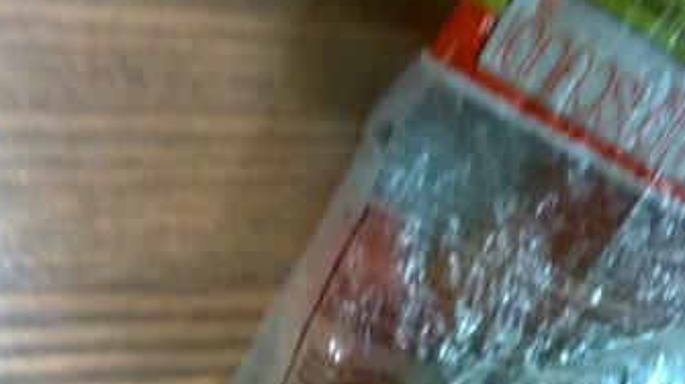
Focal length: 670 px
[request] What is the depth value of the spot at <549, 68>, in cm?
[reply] Around 8.4 cm.
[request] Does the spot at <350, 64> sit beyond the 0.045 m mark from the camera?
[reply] yes
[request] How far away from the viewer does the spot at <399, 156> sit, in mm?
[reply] About 89 mm from the camera.
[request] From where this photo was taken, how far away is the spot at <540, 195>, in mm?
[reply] 90 mm.
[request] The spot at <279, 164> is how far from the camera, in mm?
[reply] It's 91 mm away.
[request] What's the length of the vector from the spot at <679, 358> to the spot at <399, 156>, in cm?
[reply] Straight line: 6.1 cm.
